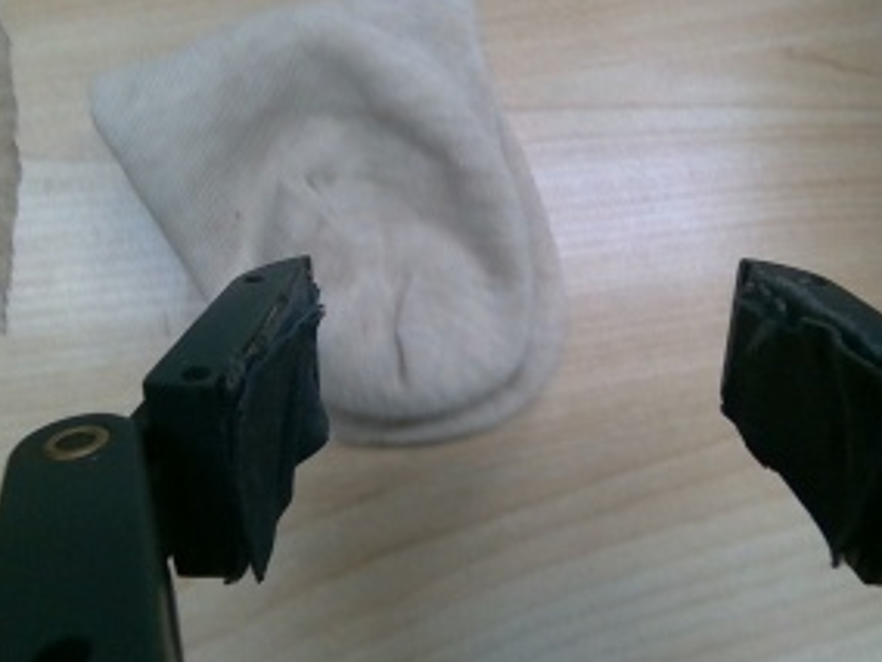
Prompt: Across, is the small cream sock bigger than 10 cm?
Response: no

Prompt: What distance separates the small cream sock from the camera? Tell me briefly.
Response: 16.4 cm.

